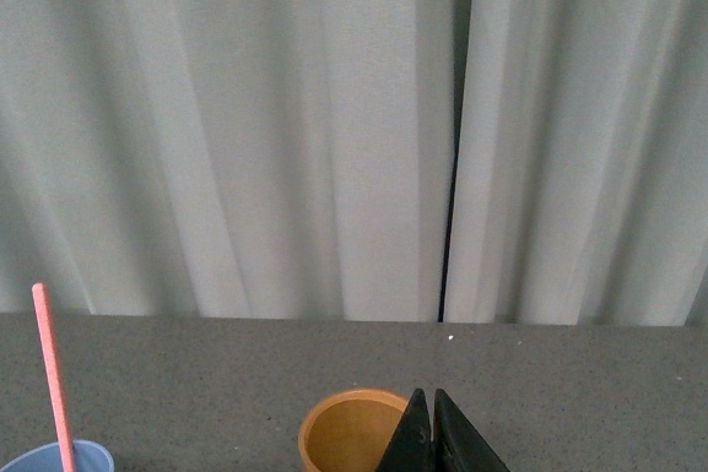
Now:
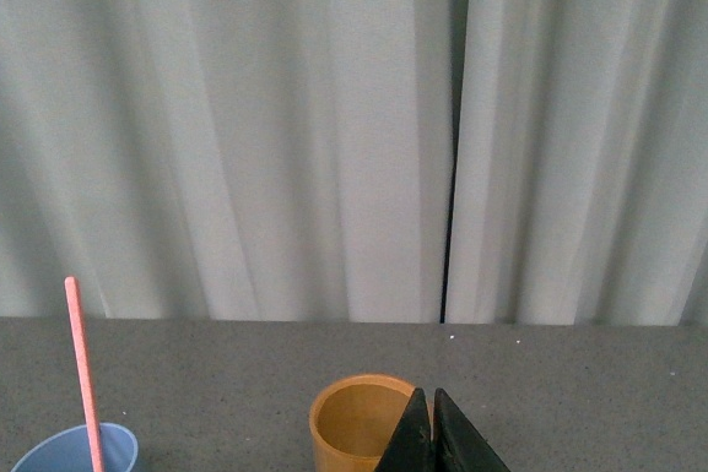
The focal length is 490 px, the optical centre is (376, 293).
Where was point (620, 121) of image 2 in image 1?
[632, 114]
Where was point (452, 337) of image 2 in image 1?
[450, 338]
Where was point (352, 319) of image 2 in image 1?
[347, 317]
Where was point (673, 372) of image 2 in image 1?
[679, 376]
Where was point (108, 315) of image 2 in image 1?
[92, 311]
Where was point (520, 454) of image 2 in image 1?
[522, 465]
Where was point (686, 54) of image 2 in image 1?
[704, 42]
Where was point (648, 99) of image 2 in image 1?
[661, 90]
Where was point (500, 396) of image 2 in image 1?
[500, 402]
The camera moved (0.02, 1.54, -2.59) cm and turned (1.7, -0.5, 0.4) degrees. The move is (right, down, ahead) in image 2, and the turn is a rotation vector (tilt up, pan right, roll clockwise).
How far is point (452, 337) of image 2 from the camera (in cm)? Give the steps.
In image 1: (450, 338)
Lens distortion: small
Corrected for the turn = (450, 338) rotated by (-1.7, 0.5, -0.4) degrees = (455, 352)
Parallax in y = 352 - 337 = 15 px
Pixels from centre = 352 - 293 = 59 px
Depth = (focal length × move down - pixels from centre × move ahead) / parallax = (490 × 1.54 - 59 × (-2.59)) / 15 = (754.6 - (-152.81)) / 15 = 907.41 / 15 = 60.5 cm
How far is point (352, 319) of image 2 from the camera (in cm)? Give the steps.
In image 1: (347, 317)
Lens distortion: small
Corrected for the turn = (347, 317) rotated by (-1.7, 0.5, -0.4) degrees = (351, 332)
Parallax in y = 332 - 319 = 13 px
Pixels from centre = 332 - 293 = 39 px
Depth = (focal length × move down - pixels from centre × move ahead) / parallax = (490 × 1.54 - 39 × (-2.59)) / 13 = (754.6 - (-101.01)) / 13 = 855.61 / 13 = 65.8 cm
